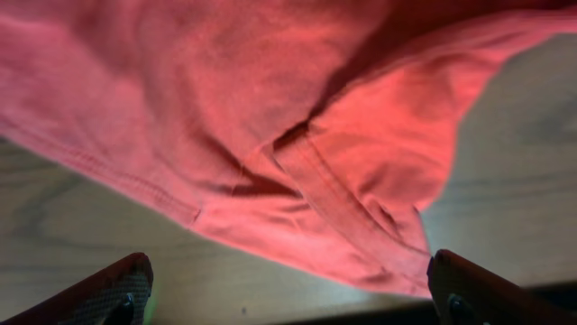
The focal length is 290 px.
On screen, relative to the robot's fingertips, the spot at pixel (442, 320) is lower.
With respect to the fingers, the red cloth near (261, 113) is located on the left.
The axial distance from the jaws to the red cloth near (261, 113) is 2 in.
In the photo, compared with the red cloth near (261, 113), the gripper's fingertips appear lower.
